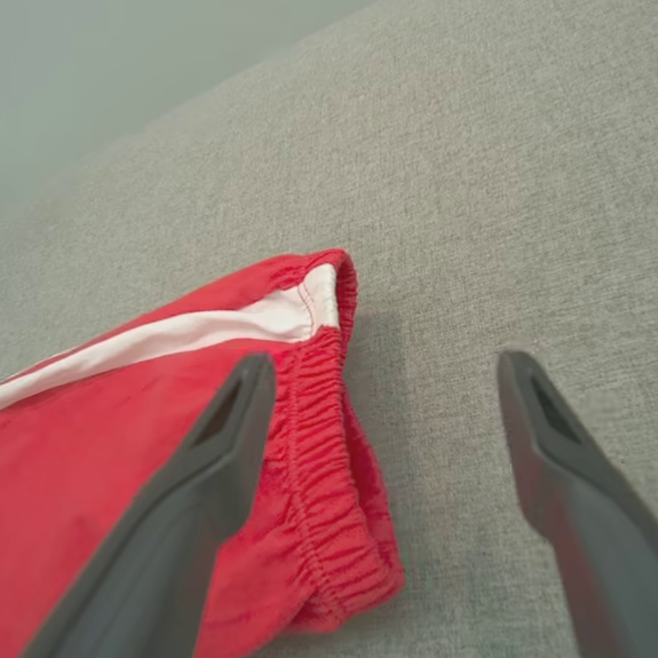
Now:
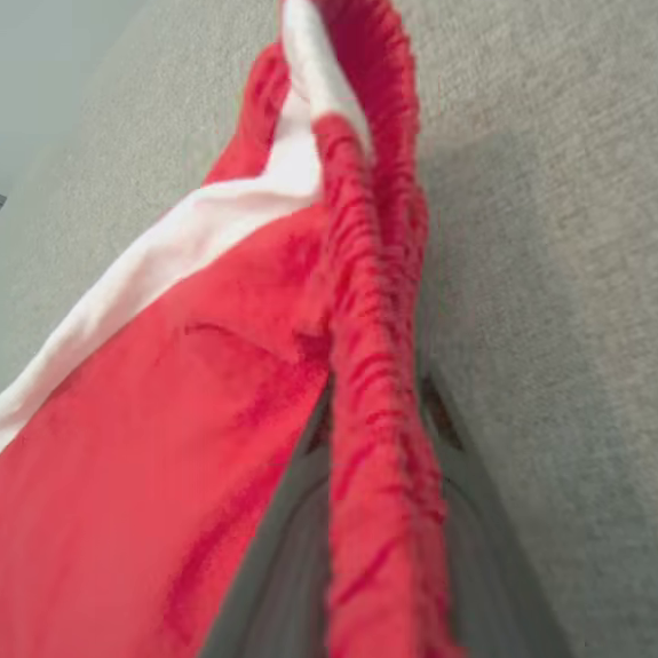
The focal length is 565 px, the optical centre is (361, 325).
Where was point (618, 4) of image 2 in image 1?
[441, 263]
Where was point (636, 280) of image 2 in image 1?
[418, 401]
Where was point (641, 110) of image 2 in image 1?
[438, 319]
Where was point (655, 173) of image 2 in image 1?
[437, 351]
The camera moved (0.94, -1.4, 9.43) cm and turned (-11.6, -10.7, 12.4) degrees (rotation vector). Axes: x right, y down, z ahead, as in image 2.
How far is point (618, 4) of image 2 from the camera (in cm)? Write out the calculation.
In image 1: (441, 263)
Lens distortion: too large to triangulate
Depth by eye: about 11.1 cm
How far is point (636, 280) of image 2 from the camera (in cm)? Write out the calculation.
In image 1: (418, 401)
Lens distortion: small
Corrected for the turn = (418, 401) rotated by (11.6, 10.7, -12.4) degrees = (530, 261)
Shift in x = 530 - 636 = -106 px
Pixels from centre = 530 - 361 = 169 px
Depth = (focal length * move right - pixels from centre * move ahead) / shift = (565 * 0.94 - 169 * 9.43) / (-106) = (531.1 - 1593.67) / (-106) = -1062.57 / (-106) = 10.0 cm
